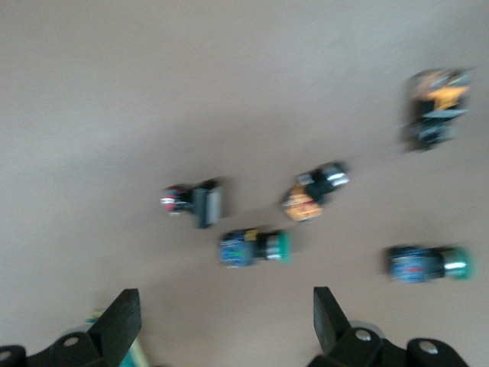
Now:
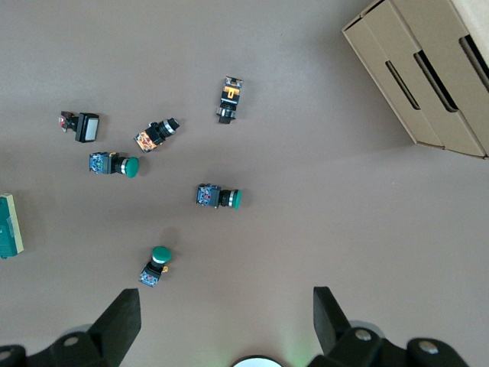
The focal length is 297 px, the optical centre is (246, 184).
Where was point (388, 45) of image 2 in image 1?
out of view
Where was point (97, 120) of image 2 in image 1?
[219, 190]
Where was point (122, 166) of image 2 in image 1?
[268, 249]
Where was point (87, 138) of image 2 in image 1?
[210, 220]
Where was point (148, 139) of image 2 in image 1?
[305, 204]
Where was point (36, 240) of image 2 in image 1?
[162, 357]
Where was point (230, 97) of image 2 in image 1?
[445, 105]
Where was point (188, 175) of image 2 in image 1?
[366, 238]
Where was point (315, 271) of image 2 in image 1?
out of view
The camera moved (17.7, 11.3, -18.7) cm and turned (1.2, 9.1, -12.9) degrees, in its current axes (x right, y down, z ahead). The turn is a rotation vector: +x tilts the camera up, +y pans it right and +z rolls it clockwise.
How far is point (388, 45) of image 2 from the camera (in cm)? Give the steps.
Match in image 1: out of view, so can't triangulate
Estimated depth ≈ 39.1 cm
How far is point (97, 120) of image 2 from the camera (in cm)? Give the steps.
Match in image 1: (219, 190)
Lens distortion: small
Without the rotation = (219, 190) rotated by (-1.2, -9.1, 12.9) degrees = (169, 185)
Disparity in x = 169 − 97 = 72 px
Pixels from centre = 169 − 246 = -77 px
Depth = (focal length × move right − pixels from centre × move ahead) / disparity = (297 × 17.7 − (-77) × (-18.7)) / 72 = (5256.9 − 1439.9) / 72 = 3817 / 72 = 53.0 cm
